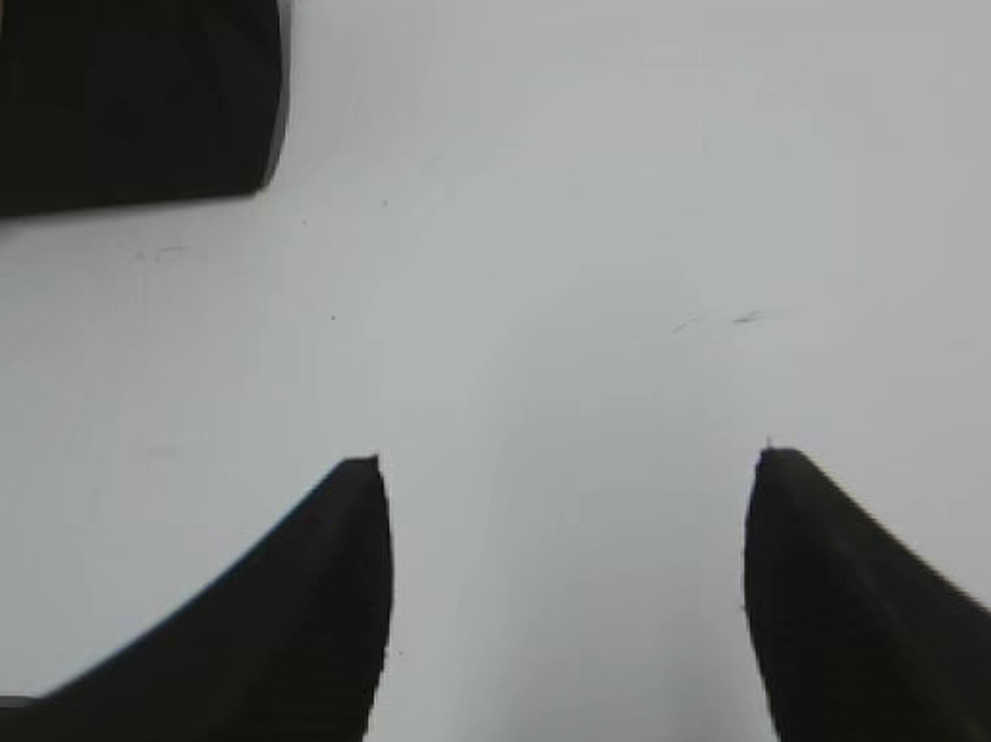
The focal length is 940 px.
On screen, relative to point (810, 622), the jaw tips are higher.
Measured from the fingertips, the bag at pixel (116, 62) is 33.6 centimeters away.
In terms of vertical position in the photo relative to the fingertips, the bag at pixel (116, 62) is further up.
